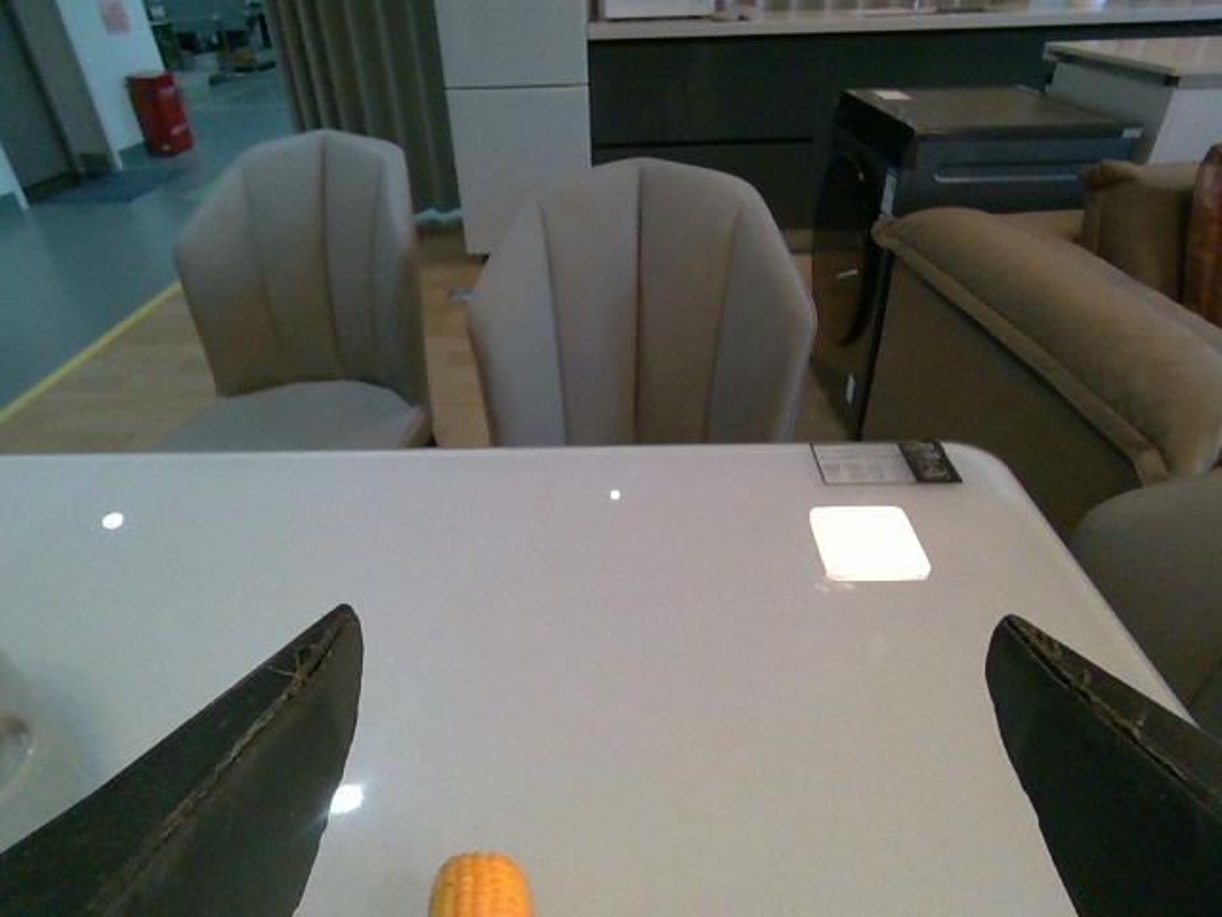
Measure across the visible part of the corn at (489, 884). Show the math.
Real span ≈ 4.6 cm
Opposite edges: (434, 884), (526, 884)
Span in pixels = 526 - 434 = 92 px
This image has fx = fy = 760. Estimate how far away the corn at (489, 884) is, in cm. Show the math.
Distance from the camera = focal length * real span / span in pixels = 760 * 4.6 / 92 = 38.0 cm
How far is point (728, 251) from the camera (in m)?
0.998
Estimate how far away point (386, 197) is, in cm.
121.9
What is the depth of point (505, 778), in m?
0.487
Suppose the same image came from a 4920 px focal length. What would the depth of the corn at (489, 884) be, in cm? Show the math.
Distance from the camera = focal length * real span / span in pixels = 4920 * 4.6 / 92 = 246.0 cm
